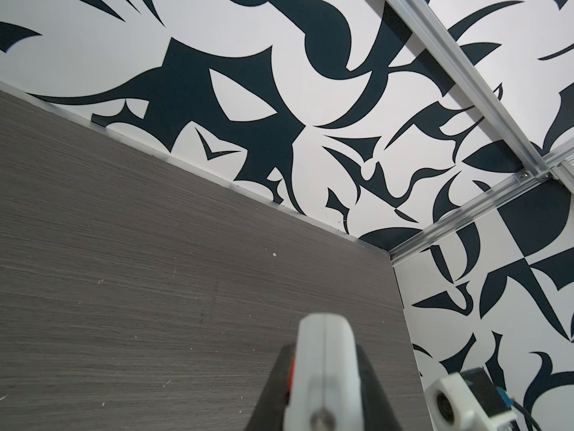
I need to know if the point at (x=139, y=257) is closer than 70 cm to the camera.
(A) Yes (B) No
A
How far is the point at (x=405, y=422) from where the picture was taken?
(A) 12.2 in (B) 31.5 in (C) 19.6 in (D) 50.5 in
C
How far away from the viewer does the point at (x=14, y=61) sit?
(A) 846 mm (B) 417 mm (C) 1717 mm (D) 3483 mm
B
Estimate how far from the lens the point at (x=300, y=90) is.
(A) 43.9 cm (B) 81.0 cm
A
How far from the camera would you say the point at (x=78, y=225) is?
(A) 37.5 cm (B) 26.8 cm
A
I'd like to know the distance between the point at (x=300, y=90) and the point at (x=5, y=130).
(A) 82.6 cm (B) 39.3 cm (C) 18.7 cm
B
